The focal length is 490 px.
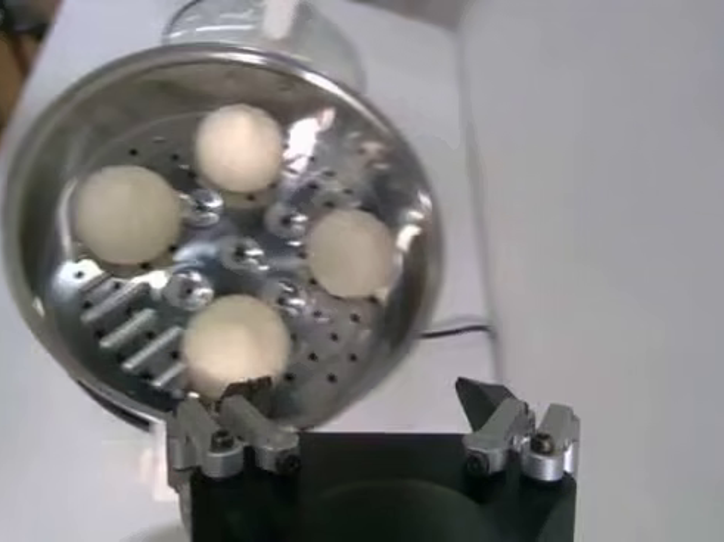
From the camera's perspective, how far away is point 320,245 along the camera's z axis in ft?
1.294

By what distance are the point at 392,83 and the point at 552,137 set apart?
0.915 feet

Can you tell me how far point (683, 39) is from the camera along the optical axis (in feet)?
1.378

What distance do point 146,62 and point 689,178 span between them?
434mm

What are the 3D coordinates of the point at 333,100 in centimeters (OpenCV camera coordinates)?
(-2.4, -14.4, 41.4)

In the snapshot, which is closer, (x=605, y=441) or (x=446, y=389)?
(x=605, y=441)

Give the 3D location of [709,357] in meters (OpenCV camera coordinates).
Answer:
(0.258, 0.064, 0.370)

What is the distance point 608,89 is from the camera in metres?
0.497

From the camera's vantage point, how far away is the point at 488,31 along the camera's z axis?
2.432 feet

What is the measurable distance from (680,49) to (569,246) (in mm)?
199

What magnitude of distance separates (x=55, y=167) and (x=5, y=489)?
11.08 inches

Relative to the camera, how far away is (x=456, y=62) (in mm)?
813

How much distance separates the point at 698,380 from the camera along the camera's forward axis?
1.236ft

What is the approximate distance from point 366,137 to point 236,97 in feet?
0.395

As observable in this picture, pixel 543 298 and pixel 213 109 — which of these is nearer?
pixel 213 109

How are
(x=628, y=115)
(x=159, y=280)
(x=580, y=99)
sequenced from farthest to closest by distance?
(x=580, y=99) > (x=628, y=115) > (x=159, y=280)

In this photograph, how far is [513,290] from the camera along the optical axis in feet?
2.005

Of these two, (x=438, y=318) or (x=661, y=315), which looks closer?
(x=661, y=315)

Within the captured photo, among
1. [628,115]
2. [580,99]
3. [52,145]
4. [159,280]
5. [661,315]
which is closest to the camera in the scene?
[52,145]

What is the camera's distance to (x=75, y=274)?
0.343 m

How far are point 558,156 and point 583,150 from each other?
0.132ft

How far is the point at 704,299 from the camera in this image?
38.0cm

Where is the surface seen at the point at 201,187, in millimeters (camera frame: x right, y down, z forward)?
(-134, -69, 402)
